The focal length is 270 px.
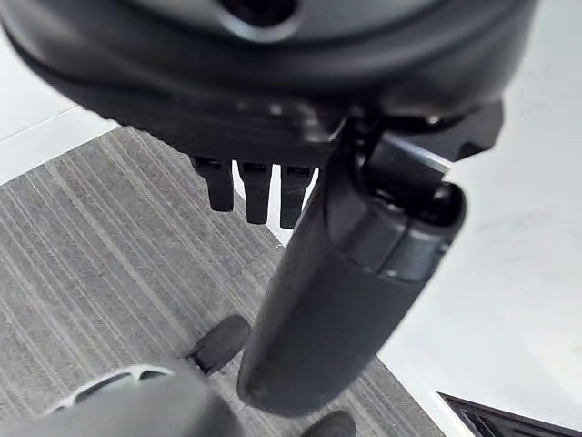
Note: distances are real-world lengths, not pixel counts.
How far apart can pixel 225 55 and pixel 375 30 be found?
0.077 ft

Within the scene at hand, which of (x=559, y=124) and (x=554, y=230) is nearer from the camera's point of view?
(x=559, y=124)

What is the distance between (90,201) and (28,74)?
252 millimetres

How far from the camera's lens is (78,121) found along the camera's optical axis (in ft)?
1.873

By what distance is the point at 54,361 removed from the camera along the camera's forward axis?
1.672 feet

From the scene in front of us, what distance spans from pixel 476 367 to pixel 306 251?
1.324ft

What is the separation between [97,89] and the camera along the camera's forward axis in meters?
0.052

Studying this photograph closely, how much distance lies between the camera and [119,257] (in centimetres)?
58.4

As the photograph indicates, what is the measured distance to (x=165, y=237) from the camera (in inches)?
24.16

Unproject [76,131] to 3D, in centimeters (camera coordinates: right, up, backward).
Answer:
(-47.9, 20.5, -58.3)

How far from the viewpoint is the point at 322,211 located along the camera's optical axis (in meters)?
0.061

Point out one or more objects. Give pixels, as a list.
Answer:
- striped floor (82, 273)

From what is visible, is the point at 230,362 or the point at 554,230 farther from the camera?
the point at 230,362

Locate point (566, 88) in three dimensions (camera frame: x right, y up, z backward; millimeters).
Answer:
(118, 63, -123)

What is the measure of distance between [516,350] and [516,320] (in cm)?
5.2

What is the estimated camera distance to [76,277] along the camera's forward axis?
557mm

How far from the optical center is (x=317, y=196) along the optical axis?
0.064 m

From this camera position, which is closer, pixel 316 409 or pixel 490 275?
pixel 316 409
